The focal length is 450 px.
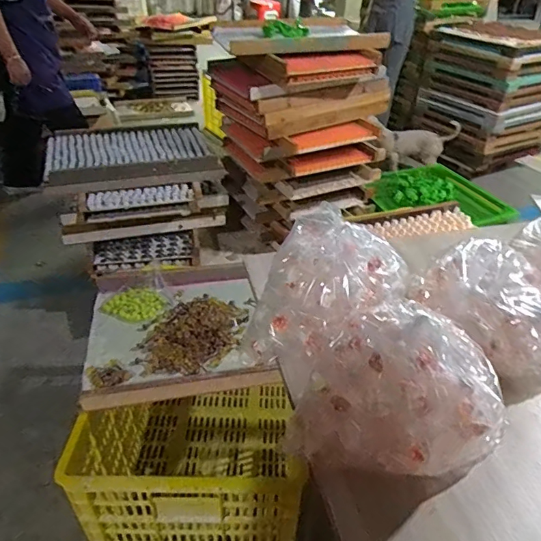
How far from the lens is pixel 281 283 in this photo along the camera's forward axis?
581 millimetres

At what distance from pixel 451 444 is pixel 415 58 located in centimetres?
246.4

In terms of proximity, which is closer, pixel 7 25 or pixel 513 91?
pixel 7 25

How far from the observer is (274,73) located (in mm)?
1544

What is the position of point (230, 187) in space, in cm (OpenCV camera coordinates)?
(-15.4, -33.0, 178.9)

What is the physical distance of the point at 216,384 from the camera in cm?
95.3

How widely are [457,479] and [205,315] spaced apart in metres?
0.71

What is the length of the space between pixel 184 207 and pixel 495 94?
5.411 ft

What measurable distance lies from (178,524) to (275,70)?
134.5 centimetres

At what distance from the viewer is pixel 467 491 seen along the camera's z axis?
477mm

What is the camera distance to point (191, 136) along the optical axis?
5.097ft

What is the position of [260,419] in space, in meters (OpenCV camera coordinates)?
(-0.025, 0.417, 1.304)

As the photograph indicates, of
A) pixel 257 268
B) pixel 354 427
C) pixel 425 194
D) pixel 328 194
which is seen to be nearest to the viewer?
pixel 354 427

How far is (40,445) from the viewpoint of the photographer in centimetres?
119.0

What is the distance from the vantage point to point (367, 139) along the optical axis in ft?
5.32

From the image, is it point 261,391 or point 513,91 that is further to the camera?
point 513,91

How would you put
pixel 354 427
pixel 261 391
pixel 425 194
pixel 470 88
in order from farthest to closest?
pixel 470 88, pixel 425 194, pixel 261 391, pixel 354 427

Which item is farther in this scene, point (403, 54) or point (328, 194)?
point (403, 54)

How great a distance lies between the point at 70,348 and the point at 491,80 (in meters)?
2.16

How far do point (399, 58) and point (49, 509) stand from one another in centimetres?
249.6

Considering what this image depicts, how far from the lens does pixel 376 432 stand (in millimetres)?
459

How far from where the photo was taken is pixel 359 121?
1.66m

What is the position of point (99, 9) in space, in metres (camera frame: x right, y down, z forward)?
(-0.917, -1.411, 2.433)
